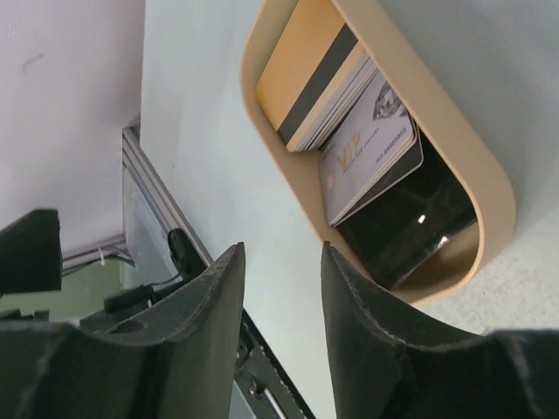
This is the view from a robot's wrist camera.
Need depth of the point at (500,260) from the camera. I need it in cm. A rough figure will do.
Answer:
19 cm
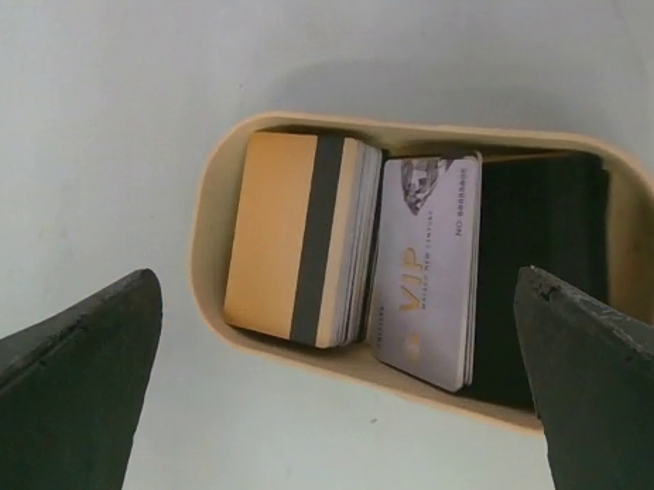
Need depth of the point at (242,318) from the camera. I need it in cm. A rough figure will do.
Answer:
27 cm
